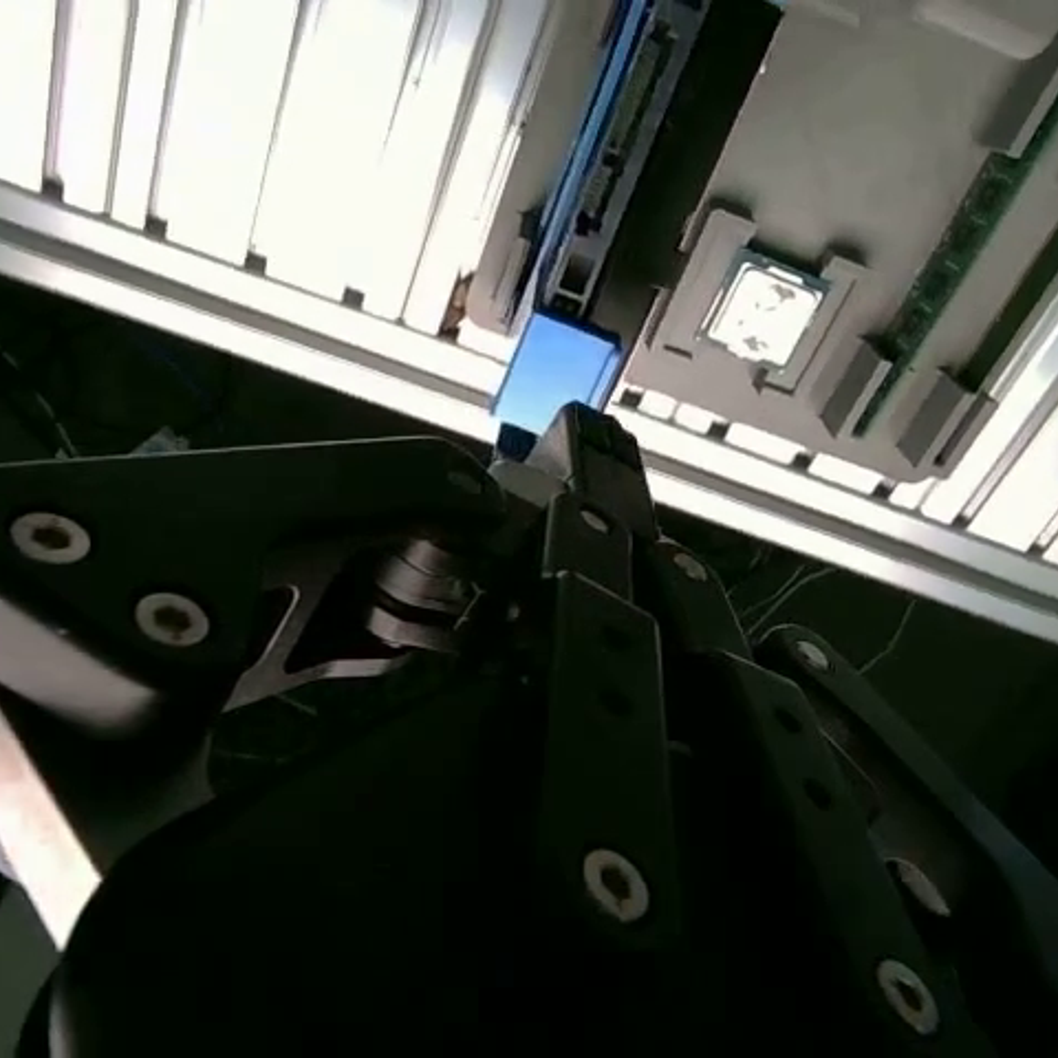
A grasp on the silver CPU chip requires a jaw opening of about 3.6 centimetres.
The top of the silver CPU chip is 1.7 centimetres above the table.
